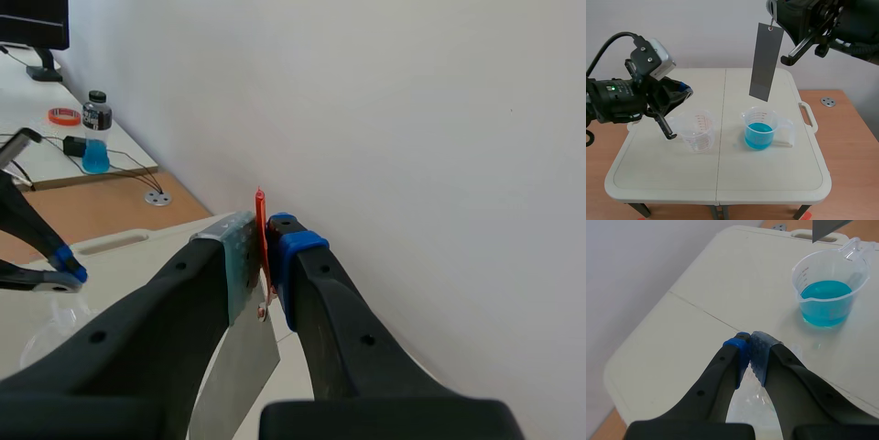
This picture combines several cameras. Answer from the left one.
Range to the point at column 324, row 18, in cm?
That's 65.8 cm.
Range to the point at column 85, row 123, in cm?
That's 93.0 cm.
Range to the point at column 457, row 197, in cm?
That's 58.4 cm.
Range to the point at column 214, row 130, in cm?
That's 94.7 cm.
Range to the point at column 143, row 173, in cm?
That's 110.2 cm.
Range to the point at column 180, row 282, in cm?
That's 8.1 cm.
